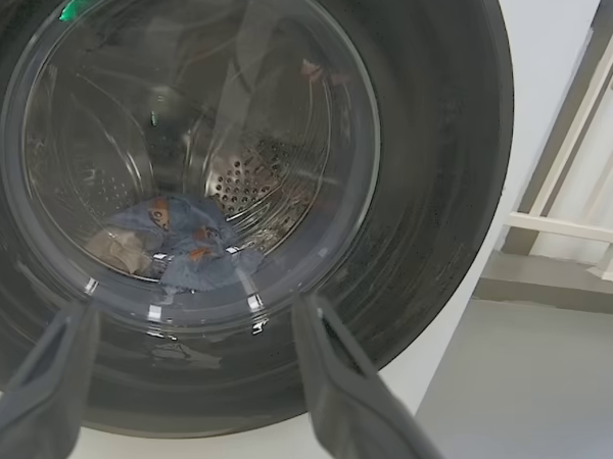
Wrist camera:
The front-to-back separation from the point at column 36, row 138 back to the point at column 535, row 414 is 63.0 centimetres.
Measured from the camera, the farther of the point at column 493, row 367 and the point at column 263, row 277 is the point at column 493, row 367.
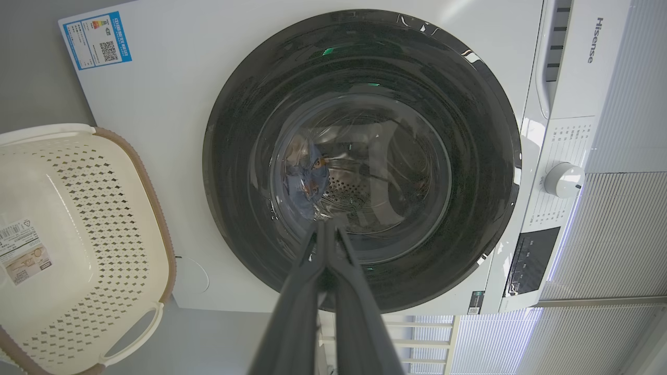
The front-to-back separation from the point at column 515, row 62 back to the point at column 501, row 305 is 17.3 centimetres.
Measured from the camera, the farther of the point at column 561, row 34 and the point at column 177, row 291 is the point at column 177, row 291.
